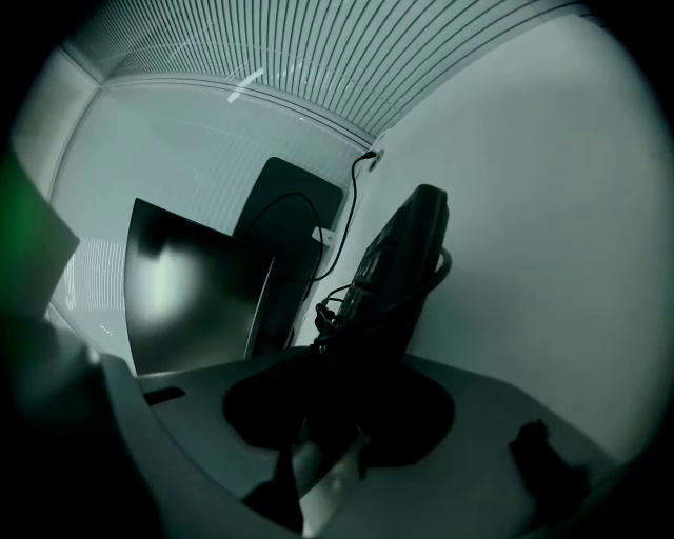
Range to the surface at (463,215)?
11cm
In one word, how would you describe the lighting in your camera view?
Dim
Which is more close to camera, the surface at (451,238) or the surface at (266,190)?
the surface at (451,238)
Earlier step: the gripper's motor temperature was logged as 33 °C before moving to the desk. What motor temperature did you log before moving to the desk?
33 °C
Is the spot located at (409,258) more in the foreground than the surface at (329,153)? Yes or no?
yes
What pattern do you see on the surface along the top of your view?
It has a pattern of many narrow parallel lines, like slats.
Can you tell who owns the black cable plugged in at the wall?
No, I can't tell who owns the cable from the photo.
